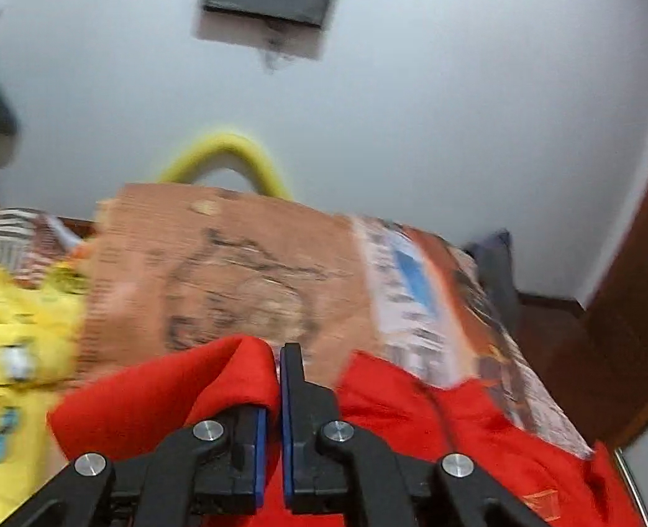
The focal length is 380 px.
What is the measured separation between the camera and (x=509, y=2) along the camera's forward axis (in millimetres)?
1068

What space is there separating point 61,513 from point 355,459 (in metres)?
0.06

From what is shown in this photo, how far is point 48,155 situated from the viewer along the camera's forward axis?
1106mm

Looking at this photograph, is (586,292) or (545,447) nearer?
(545,447)

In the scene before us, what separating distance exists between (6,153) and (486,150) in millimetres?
1905

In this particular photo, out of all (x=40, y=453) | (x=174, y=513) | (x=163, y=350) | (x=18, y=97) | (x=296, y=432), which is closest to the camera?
(x=174, y=513)

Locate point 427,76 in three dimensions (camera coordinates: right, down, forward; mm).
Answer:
(383, -655, 1207)

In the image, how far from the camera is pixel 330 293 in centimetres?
59.6

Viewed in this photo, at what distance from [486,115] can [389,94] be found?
1.368 ft

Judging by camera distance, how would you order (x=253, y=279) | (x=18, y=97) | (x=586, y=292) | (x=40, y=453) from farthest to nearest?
1. (x=586, y=292)
2. (x=18, y=97)
3. (x=253, y=279)
4. (x=40, y=453)

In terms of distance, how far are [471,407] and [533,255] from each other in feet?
5.24

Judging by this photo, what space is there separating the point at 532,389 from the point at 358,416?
0.39m

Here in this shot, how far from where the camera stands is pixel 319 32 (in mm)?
1075

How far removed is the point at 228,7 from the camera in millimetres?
923

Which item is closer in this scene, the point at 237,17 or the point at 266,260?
the point at 266,260

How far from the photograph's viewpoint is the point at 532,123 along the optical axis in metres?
1.36

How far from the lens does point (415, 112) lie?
4.201 feet

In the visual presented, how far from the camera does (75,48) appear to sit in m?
0.93

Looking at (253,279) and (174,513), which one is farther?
(253,279)

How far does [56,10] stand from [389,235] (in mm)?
1281

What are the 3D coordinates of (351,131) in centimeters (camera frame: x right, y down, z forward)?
(10.4, -46.1, 128.7)

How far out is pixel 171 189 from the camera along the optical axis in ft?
1.91

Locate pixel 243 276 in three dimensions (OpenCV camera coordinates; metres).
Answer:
(-0.110, 0.018, 0.521)
